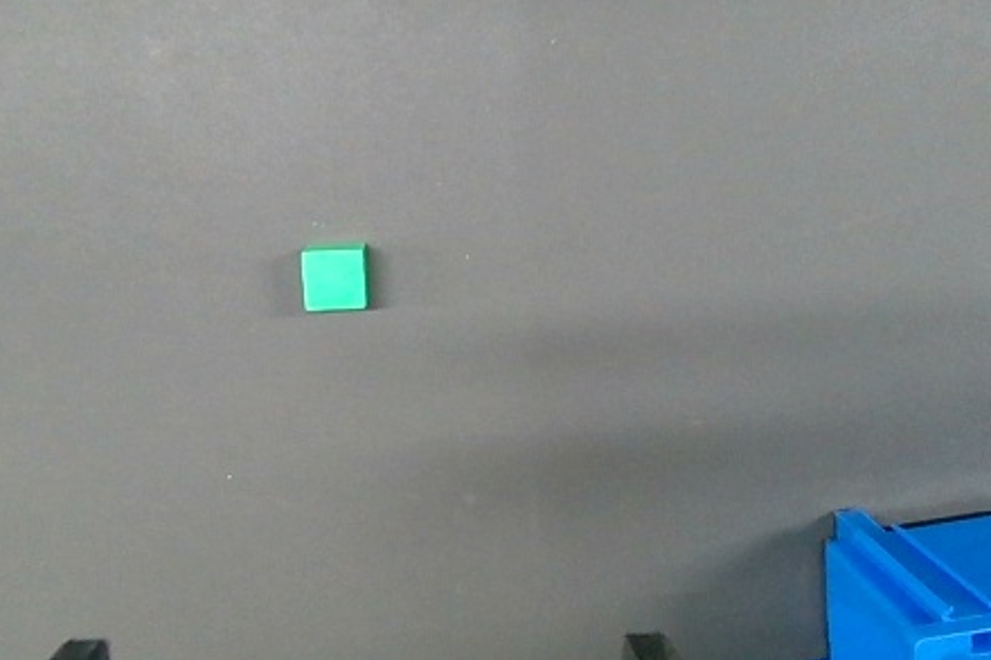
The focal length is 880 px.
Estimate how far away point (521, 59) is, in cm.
51.2
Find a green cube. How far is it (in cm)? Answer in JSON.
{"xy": [336, 271], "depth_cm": 51.2}
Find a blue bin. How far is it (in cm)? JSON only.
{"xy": [947, 625], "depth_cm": 45.0}
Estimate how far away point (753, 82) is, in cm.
51.6
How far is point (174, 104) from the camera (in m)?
0.517
